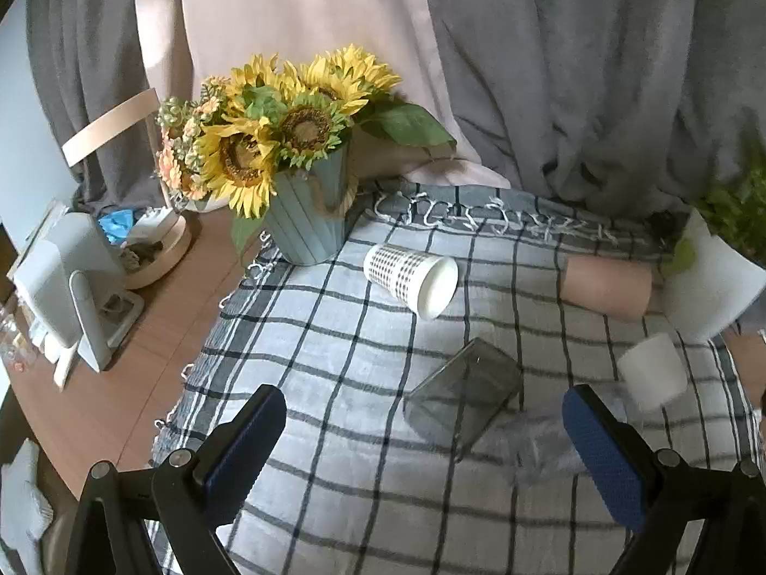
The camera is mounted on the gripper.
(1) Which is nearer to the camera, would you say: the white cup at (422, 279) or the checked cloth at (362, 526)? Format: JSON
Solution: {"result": "checked cloth"}
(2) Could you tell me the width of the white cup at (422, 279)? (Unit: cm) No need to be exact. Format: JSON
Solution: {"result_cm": 6}
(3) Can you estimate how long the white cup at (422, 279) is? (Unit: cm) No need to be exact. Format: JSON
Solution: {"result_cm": 11}
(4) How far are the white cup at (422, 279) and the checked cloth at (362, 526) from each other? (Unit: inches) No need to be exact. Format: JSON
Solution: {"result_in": 9}
